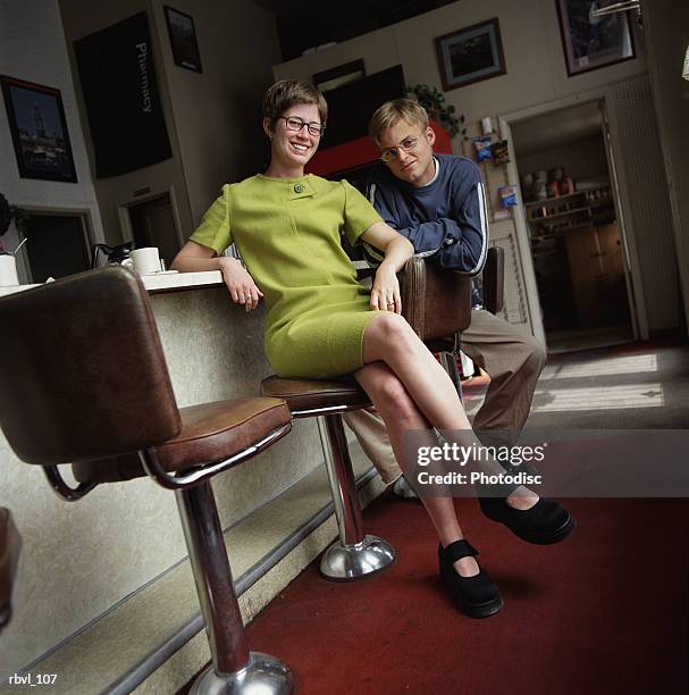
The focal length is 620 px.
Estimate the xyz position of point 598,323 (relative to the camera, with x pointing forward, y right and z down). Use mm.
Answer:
(8930, 3641, -349)

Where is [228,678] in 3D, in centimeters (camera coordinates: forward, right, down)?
(126, -23, 67)

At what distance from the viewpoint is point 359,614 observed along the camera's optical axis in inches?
61.1

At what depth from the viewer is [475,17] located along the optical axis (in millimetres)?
5797

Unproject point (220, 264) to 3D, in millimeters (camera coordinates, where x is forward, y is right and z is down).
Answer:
(1633, -324, -218)

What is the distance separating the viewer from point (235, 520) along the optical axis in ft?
6.80

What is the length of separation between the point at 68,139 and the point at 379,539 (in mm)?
5535

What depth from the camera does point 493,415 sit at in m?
2.27

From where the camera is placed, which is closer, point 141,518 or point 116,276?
point 116,276

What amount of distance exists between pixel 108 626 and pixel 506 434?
56.4 inches

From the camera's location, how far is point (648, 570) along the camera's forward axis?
4.93 feet

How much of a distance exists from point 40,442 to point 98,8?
618 cm

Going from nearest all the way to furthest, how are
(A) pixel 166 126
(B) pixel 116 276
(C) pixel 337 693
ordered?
1. (B) pixel 116 276
2. (C) pixel 337 693
3. (A) pixel 166 126

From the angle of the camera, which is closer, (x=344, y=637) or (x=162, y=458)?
(x=162, y=458)

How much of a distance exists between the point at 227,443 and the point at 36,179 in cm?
531

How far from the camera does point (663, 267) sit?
223 inches

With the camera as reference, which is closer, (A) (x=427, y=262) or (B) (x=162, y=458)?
(B) (x=162, y=458)

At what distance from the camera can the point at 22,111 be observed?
5441 millimetres

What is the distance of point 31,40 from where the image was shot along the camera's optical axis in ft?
18.6

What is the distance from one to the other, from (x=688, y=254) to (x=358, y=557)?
213cm

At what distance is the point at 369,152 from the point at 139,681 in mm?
4650

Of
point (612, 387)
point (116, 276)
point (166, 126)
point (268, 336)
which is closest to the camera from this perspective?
point (116, 276)

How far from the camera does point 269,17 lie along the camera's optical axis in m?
7.31
